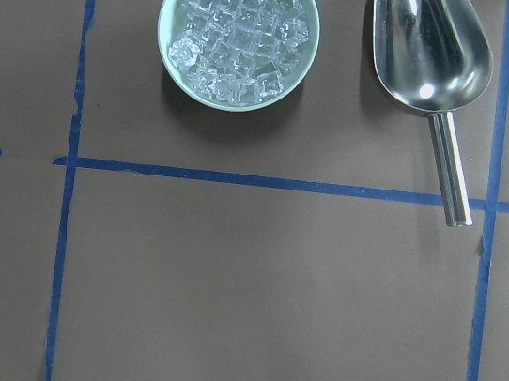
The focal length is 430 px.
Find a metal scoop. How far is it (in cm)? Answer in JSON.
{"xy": [434, 59], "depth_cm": 38.7}
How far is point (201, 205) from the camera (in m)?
0.419
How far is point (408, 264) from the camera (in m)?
0.408
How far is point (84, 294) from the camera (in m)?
0.424
